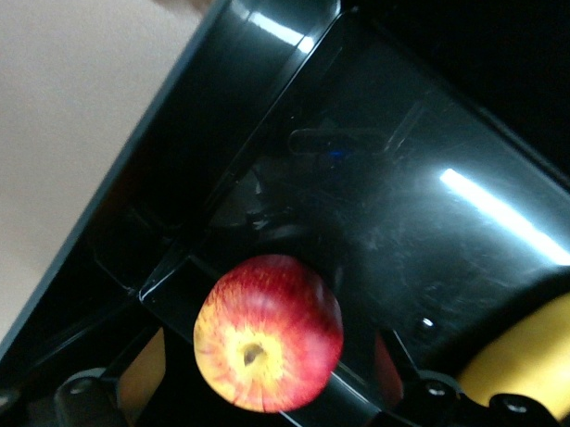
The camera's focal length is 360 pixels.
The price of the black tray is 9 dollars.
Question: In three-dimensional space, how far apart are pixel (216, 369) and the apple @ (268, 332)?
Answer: About 3.1 centimeters

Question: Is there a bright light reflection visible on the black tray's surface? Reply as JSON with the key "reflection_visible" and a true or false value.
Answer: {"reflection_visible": true}

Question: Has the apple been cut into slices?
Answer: No, the apple is whole.

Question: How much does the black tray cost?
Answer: 9 dollars

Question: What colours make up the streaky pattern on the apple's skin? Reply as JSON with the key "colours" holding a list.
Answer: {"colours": ["red", "yellow"]}

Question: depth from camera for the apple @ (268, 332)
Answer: About 15.5 centimeters

